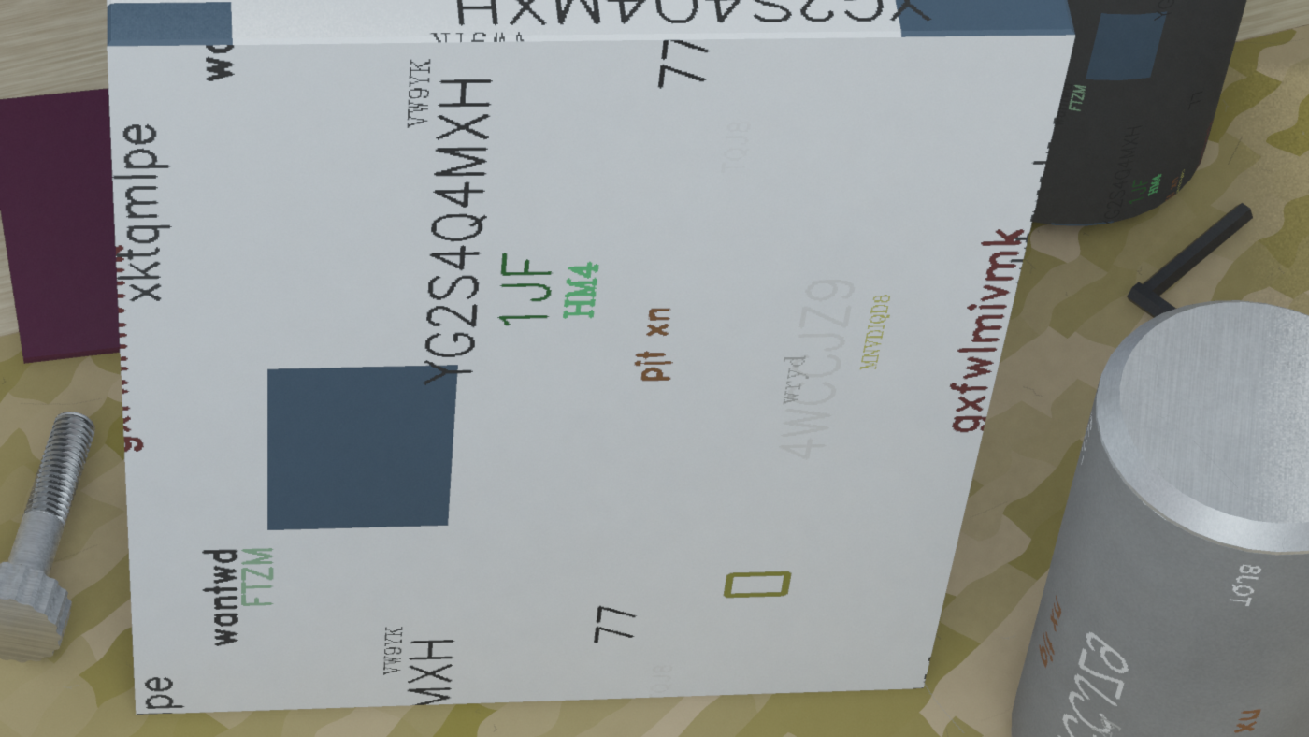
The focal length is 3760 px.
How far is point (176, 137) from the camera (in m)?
0.698
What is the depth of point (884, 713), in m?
0.856
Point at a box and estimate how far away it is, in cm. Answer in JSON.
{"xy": [559, 338], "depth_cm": 75.3}
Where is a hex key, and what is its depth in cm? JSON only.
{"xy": [1186, 262], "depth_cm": 94.7}
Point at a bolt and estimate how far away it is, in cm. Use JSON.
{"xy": [37, 544], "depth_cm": 84.7}
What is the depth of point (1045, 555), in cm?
88.9
